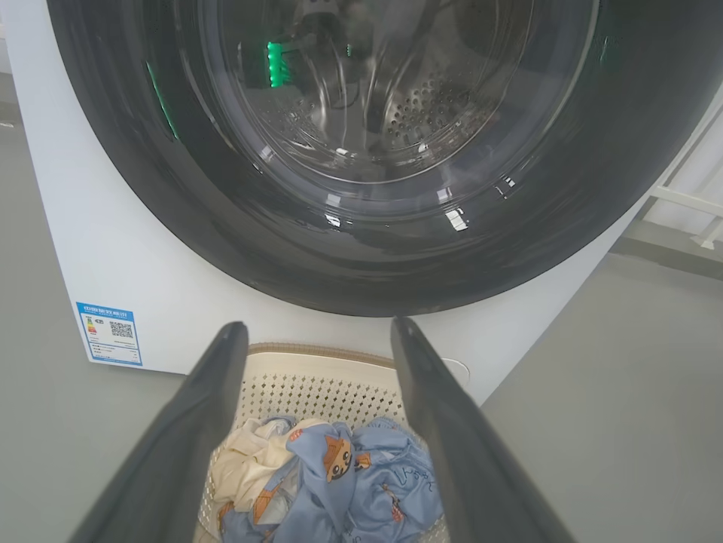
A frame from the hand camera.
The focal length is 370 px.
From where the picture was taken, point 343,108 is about 36.7 cm away.
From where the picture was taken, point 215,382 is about 7.9 cm away.
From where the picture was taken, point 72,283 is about 40.0 cm away.
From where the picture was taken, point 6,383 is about 44.5 cm away.
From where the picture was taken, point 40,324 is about 53.1 cm away.
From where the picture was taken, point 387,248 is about 37.5 cm away.
